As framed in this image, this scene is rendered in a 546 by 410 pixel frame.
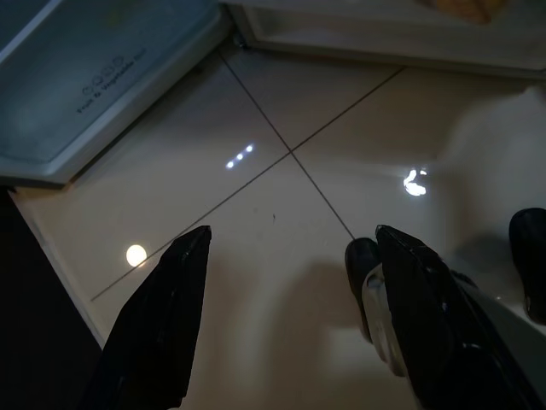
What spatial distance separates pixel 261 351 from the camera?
0.614 meters

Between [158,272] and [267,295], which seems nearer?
[158,272]

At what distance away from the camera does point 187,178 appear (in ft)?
2.171

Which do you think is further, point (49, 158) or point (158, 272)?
point (49, 158)

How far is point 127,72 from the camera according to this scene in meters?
0.570

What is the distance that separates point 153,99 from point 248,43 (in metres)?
0.201

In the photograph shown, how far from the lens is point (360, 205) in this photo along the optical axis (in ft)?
1.955

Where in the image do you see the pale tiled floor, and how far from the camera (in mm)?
(273, 257), 624 mm

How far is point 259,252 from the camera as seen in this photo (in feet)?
2.065

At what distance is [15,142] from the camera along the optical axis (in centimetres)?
55.4

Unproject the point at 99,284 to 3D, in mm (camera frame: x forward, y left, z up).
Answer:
(685, 346, -156)

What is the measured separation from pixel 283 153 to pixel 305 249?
17.6 centimetres

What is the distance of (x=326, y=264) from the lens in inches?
23.77

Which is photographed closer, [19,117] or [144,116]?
[19,117]

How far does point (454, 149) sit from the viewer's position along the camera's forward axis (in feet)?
1.860

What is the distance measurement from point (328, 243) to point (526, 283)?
306mm

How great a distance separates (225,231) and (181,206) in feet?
0.329

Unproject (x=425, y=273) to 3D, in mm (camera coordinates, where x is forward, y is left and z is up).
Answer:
(81, -35, -16)
